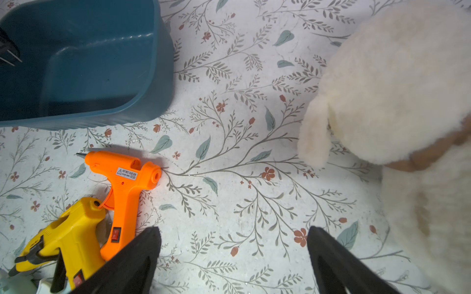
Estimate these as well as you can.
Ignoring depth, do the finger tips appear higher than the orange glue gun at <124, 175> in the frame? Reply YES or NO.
NO
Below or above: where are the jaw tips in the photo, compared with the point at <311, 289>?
above
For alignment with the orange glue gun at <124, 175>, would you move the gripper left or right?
left
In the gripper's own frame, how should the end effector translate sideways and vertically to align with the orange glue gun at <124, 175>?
left 0.139 metres, down 0.038 metres
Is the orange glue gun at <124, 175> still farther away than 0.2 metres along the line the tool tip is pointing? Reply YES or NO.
NO
